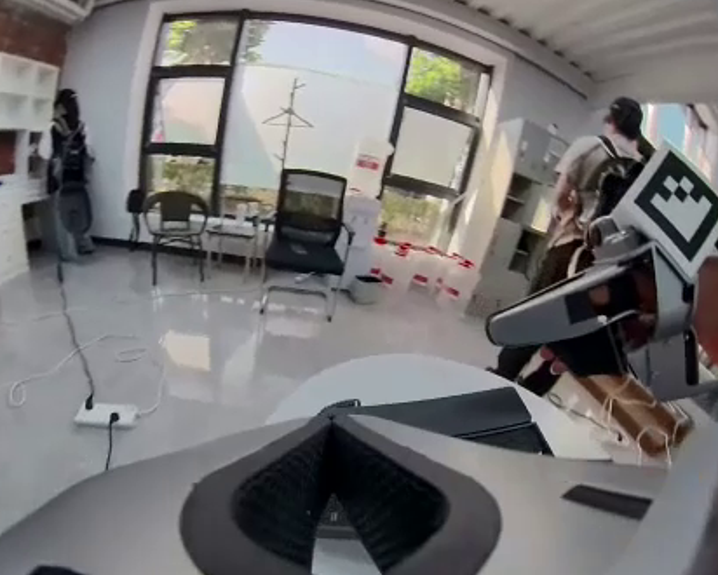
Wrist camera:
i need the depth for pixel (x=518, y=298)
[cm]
242.8 centimeters
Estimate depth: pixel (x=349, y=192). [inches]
80.0 inches
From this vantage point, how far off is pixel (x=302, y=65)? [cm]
203.2 centimeters
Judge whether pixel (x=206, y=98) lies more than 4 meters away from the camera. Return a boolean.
false
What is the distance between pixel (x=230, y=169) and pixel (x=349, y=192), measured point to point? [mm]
1256 millimeters
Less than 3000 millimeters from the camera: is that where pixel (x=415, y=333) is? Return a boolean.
true
